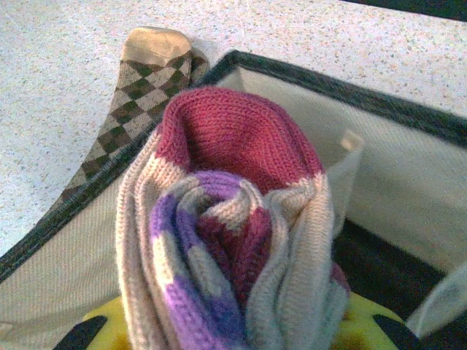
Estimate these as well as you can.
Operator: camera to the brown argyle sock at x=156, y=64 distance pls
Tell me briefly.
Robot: Somewhere near 11.2 in.
